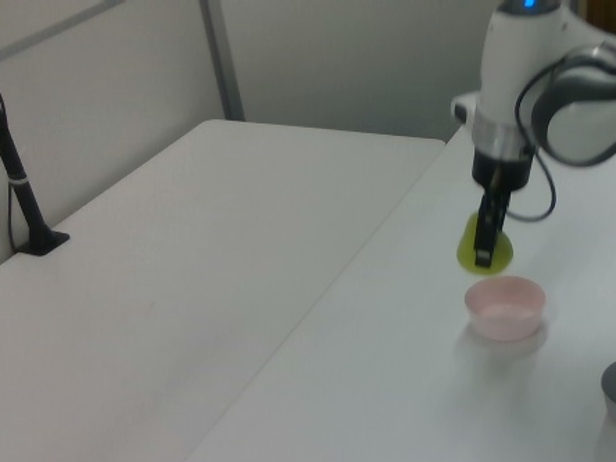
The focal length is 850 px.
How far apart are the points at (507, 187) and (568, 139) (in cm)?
18.4
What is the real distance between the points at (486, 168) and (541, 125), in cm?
16.1
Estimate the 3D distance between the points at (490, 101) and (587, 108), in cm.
15.8
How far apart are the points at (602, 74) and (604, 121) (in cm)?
5.4
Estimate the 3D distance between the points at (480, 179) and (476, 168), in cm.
1.5
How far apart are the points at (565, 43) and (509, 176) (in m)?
0.177
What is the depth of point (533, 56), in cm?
92.8
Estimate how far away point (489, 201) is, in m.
1.073
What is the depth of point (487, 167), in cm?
104.1
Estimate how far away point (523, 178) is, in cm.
105.7
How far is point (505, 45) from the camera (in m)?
0.927
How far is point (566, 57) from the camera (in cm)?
93.3
